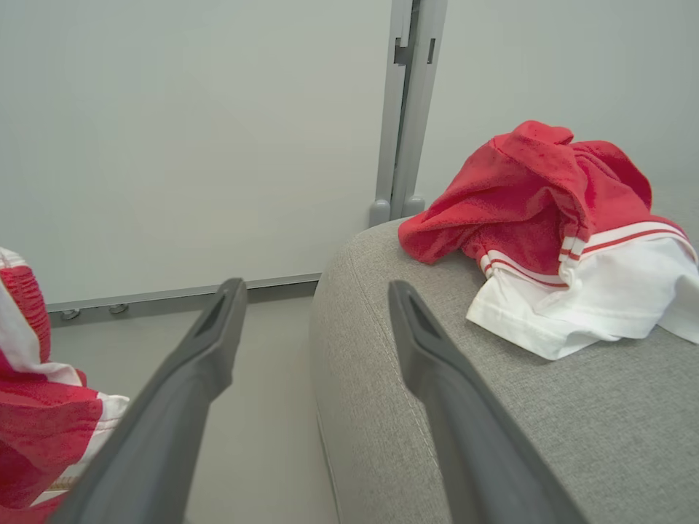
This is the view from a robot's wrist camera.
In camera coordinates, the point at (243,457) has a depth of 510 millimetres.
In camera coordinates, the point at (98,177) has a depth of 530 millimetres.
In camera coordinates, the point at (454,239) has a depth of 313 millimetres.
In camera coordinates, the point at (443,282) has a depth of 311 millimetres.
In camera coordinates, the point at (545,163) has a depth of 233 millimetres.
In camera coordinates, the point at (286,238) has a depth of 689 millimetres.
